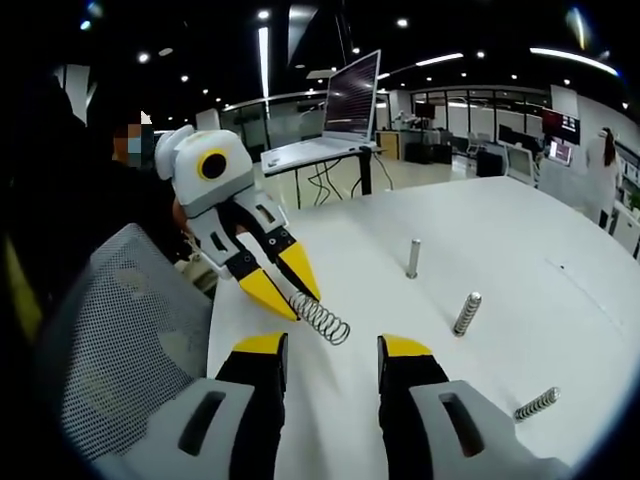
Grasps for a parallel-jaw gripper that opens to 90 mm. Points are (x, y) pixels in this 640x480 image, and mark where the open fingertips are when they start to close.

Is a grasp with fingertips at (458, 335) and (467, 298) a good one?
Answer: Yes

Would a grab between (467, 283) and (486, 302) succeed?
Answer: No

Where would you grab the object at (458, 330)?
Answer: [[448, 300], [485, 333]]

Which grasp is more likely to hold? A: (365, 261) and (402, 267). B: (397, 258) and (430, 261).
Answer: B

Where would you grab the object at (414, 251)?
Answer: [[396, 257], [431, 262]]

